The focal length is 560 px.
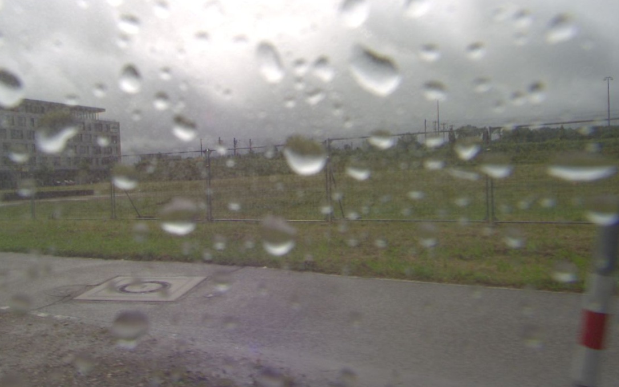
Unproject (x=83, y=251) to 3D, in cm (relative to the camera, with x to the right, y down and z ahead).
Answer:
(-399, 98, 940)

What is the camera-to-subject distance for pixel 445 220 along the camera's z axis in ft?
45.4

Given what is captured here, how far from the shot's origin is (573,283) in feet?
20.8

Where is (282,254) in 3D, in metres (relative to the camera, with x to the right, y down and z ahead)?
(-0.43, 0.90, 8.60)

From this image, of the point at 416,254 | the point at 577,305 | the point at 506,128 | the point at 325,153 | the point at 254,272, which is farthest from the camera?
the point at 325,153

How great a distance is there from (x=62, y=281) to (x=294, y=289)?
10.5 feet

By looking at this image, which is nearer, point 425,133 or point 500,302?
point 500,302

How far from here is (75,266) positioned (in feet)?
27.4

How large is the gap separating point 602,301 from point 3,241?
10.8 m

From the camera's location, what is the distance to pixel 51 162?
1732cm

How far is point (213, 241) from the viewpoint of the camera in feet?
34.4

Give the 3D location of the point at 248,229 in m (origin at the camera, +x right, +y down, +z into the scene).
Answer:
(-1.35, 0.76, 12.20)

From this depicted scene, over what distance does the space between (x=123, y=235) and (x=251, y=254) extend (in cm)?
413

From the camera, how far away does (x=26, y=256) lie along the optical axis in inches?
381

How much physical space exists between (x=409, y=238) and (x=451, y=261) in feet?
7.14

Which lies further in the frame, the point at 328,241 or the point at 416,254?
the point at 328,241

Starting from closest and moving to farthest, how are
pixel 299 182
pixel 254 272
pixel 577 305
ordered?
pixel 577 305 < pixel 254 272 < pixel 299 182

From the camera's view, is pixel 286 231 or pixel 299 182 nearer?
pixel 286 231

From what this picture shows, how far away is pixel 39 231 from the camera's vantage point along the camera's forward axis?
40.7 ft

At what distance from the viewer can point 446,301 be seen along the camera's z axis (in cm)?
599

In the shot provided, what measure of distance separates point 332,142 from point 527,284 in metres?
7.39

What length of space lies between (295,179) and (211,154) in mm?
56051

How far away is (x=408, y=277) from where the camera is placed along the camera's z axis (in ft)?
23.2
